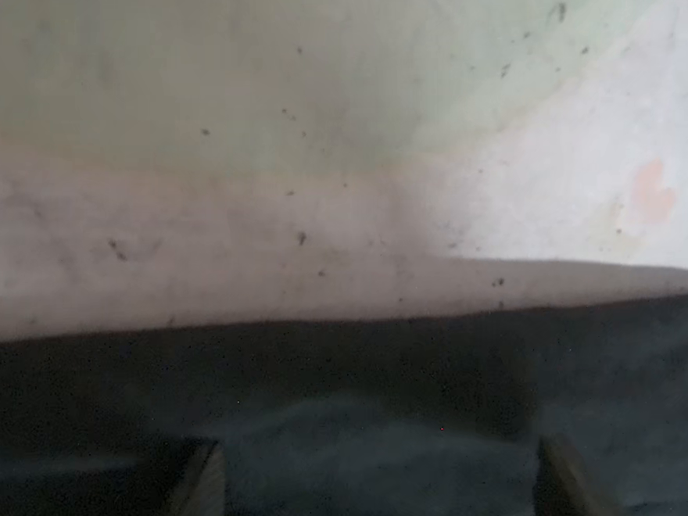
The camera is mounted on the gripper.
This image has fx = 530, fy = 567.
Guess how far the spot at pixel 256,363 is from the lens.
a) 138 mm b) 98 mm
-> b) 98 mm
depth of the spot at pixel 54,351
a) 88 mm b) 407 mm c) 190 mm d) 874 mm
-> a) 88 mm
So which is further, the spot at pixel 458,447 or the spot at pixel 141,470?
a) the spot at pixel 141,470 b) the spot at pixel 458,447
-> b) the spot at pixel 458,447
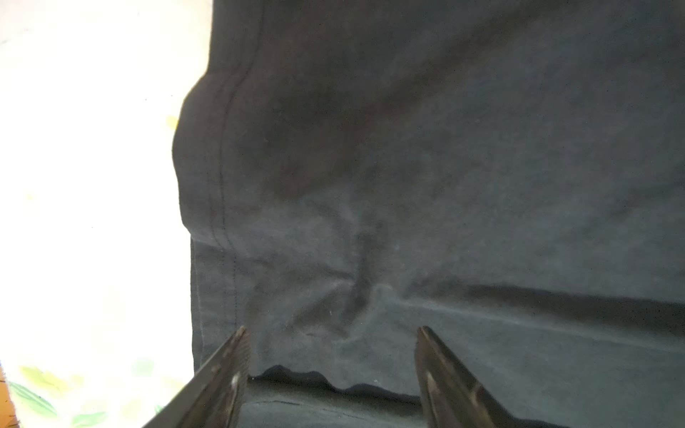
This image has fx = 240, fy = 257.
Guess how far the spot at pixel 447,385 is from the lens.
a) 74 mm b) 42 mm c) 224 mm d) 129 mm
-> a) 74 mm
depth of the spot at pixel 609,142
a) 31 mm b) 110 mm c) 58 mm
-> b) 110 mm
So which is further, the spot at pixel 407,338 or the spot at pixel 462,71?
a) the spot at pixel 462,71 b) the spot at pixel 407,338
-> b) the spot at pixel 407,338
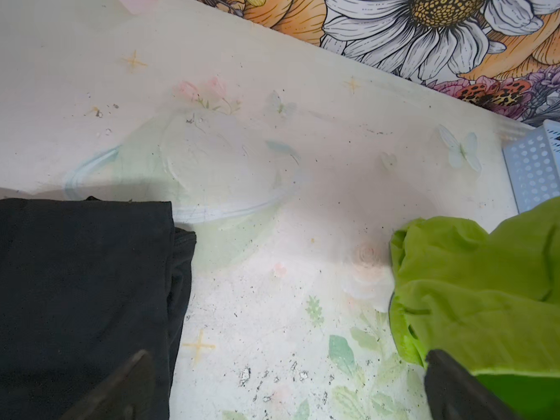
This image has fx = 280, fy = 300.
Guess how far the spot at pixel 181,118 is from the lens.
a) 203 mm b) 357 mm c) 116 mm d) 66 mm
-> b) 357 mm
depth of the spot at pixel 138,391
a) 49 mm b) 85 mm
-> b) 85 mm
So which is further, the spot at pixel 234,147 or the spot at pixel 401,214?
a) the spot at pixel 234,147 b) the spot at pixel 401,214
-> b) the spot at pixel 401,214
